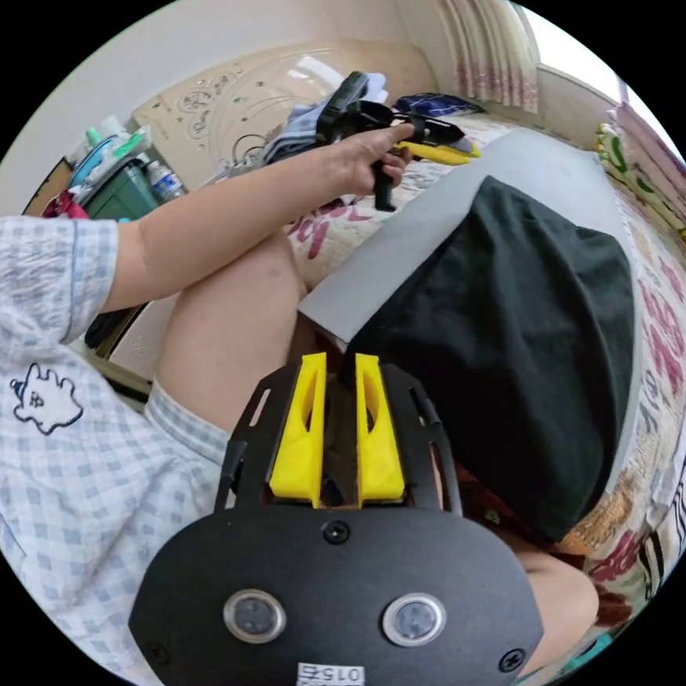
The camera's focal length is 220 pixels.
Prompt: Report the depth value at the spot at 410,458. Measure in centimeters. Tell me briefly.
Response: Its depth is about 6.4 centimeters.

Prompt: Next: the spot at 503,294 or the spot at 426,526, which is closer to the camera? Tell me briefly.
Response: The spot at 426,526 is nearer.

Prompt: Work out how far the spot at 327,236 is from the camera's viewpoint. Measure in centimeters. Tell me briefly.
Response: The depth is 42.2 centimeters.

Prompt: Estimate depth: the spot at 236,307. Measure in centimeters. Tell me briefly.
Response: 28.5 centimeters from the camera.

